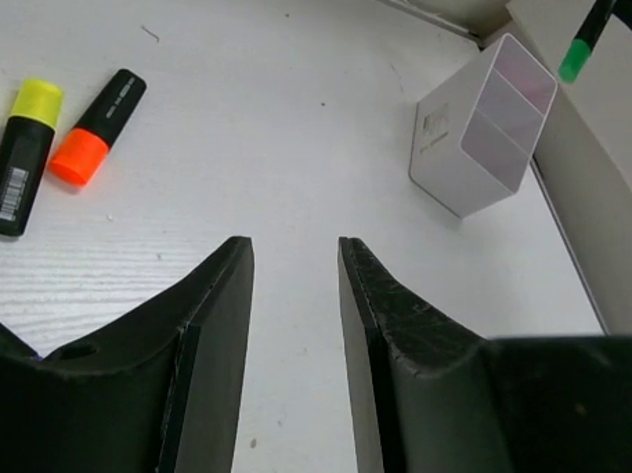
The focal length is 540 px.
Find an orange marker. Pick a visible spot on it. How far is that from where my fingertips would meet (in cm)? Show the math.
Where the fingertips would meet: pixel (293, 246), depth ≈ 14.9 cm
Orange marker: pixel (82, 152), depth ≈ 34.2 cm
Ahead = object depth - fingertip depth = 34.2 - 14.9 = 19.3 cm
Right of the fingertips ≈ -14.2 cm
Down from the fingertips ≈ -3.8 cm
Total distance = √(ahead² + right² + down²) = √(19.3² + (-14.2)² + (-3.8)²) = 24.3 cm
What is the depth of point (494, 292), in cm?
59.6
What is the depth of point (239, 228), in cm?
41.5
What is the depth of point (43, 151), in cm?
33.0
